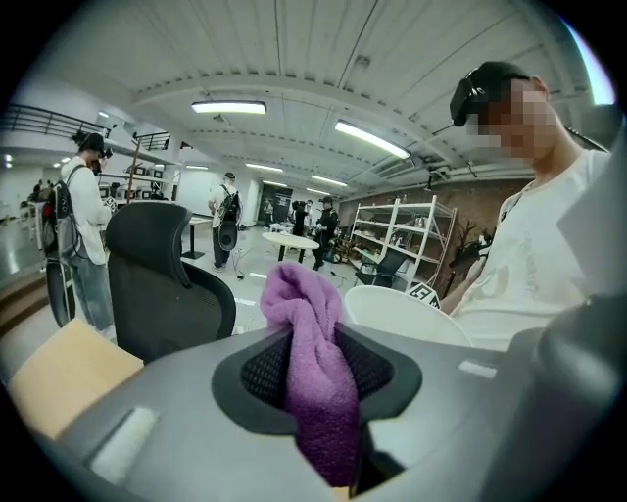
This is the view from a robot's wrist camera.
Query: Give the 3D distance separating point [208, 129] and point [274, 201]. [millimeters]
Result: Around 3153 millimeters.
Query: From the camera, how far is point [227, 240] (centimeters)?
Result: Around 228.0 centimeters.
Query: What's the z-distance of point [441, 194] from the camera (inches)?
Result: Around 90.3 inches.
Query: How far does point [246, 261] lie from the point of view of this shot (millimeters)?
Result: Around 3028 millimeters.
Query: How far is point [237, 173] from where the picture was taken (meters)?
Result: Around 4.508 meters.
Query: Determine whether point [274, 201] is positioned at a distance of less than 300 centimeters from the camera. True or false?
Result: False.
